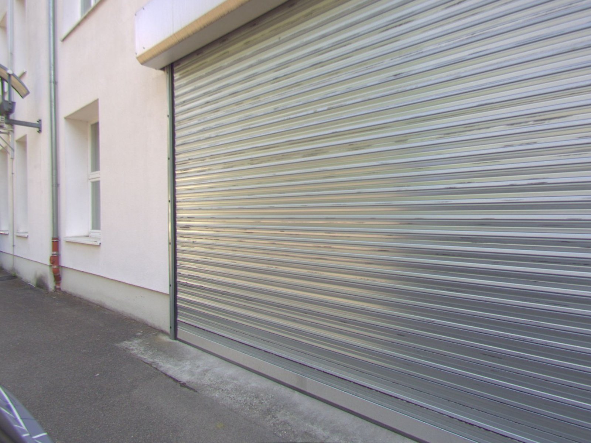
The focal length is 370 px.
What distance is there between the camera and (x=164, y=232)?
4.49 m

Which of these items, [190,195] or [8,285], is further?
[8,285]

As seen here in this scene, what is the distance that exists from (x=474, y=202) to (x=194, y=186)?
114 inches

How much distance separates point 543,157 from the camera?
6.20ft

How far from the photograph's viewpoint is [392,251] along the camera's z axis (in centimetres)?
246

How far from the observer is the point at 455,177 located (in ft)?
7.17

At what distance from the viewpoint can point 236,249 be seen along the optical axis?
11.8 ft

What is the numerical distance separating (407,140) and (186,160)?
106 inches

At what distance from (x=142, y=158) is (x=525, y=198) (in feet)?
14.4

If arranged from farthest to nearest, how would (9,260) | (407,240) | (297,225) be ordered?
(9,260) → (297,225) → (407,240)

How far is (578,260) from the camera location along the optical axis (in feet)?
5.85

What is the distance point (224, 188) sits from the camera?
3732 mm

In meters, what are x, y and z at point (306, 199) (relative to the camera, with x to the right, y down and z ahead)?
(0.09, -0.17, 2.98)

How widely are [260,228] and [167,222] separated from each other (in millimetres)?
1660

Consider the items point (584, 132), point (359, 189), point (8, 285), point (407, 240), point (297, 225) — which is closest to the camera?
point (584, 132)

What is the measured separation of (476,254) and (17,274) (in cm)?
1065

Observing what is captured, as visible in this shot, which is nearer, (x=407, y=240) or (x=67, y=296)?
(x=407, y=240)

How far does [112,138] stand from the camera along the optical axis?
5.54 metres

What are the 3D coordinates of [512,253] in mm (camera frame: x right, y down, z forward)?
(1178, 168, 1981)

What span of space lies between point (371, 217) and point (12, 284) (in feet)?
30.1

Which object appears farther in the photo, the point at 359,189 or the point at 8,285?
the point at 8,285

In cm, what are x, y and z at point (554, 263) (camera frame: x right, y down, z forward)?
(131, 20, 185)

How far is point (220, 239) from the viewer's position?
12.3 feet
